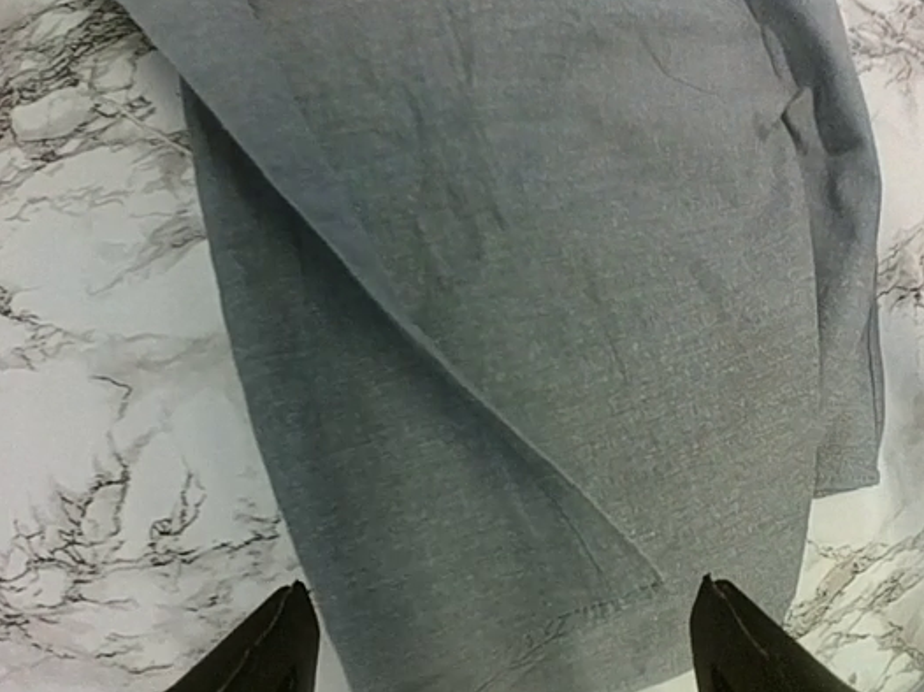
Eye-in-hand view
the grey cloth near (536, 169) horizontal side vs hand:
Right
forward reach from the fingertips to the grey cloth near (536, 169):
15 cm
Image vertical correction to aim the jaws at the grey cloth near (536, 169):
Up
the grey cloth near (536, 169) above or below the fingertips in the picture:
Above
